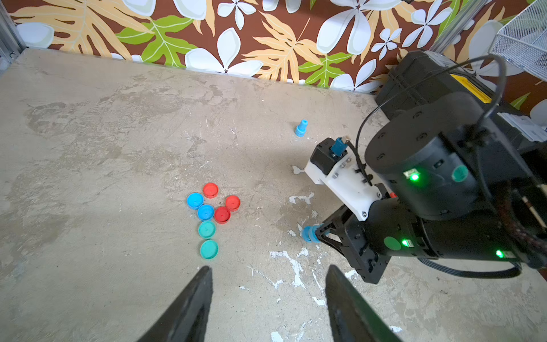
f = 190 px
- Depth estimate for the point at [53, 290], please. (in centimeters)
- The camera is 22.3 cm from the point at [53, 290].
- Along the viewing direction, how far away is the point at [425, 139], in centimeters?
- I'd say 11.6 cm.
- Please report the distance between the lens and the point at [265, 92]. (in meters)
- It's about 0.565 m away.
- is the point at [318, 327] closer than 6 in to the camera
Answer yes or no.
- no
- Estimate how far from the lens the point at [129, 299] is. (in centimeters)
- 23.6 cm from the camera.
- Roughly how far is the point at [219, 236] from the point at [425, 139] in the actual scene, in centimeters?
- Looks like 28.3 cm.
